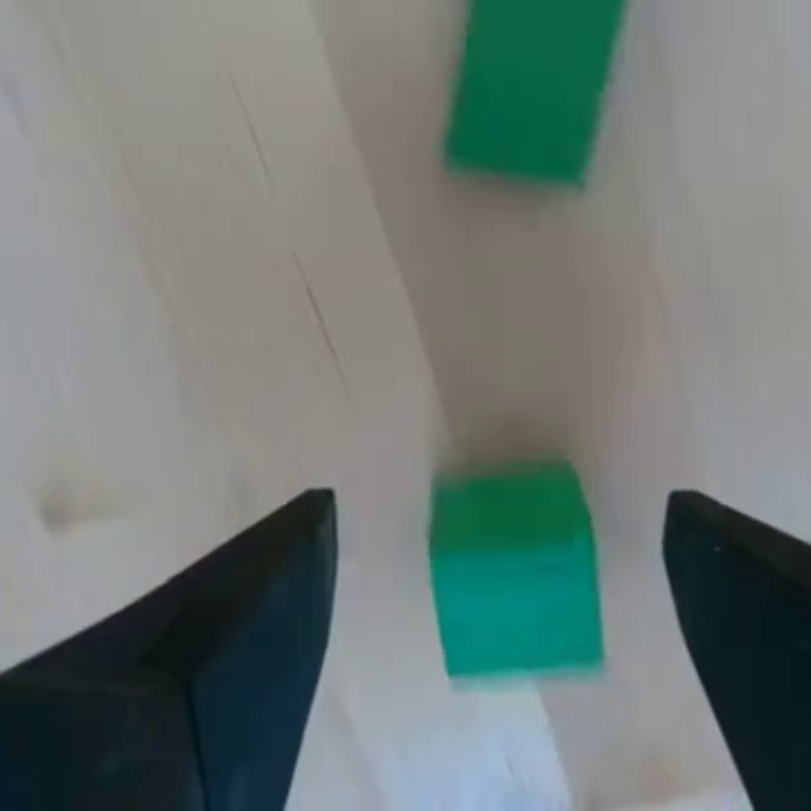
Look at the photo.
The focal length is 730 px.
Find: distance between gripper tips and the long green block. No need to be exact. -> 7 centimeters
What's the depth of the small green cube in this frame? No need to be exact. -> 12 centimeters
